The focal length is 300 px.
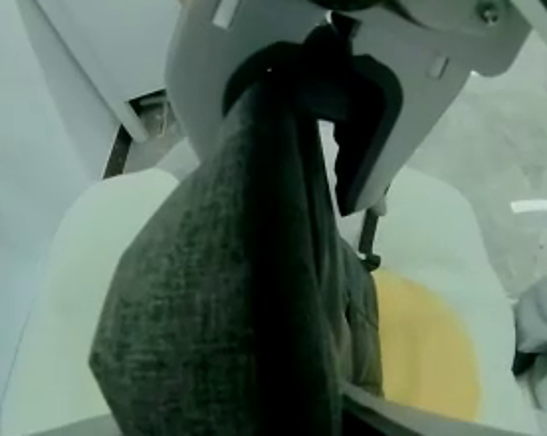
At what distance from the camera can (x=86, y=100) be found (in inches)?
38.05

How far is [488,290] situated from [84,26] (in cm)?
133.1

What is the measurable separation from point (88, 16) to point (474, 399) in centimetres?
138.5

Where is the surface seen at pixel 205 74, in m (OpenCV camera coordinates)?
(-0.023, -0.049, 0.096)

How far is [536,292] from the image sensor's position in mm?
519

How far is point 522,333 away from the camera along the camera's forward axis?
0.509m

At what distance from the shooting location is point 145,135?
1249 mm

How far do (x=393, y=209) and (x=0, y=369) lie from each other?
0.660 metres

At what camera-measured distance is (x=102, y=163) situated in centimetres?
104.1

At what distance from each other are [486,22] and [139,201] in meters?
0.388

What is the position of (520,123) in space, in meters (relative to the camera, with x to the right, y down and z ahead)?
(0.922, -0.379, 0.936)

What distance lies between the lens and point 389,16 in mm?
81

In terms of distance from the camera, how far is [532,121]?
0.932 meters

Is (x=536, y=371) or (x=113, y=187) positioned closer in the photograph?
(x=113, y=187)

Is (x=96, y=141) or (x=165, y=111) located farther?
(x=165, y=111)

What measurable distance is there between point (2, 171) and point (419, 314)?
0.986 m

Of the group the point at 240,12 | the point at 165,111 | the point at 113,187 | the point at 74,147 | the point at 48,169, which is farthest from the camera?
the point at 165,111

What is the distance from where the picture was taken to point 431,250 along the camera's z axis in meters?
0.533

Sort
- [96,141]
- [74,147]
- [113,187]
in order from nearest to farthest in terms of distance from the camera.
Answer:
[113,187] → [74,147] → [96,141]

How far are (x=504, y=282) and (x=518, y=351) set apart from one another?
0.202 meters

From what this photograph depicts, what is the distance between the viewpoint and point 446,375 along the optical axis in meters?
0.421

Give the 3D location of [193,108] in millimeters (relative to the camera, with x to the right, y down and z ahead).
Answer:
(-29, -40, 105)

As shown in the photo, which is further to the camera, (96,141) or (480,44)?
(96,141)
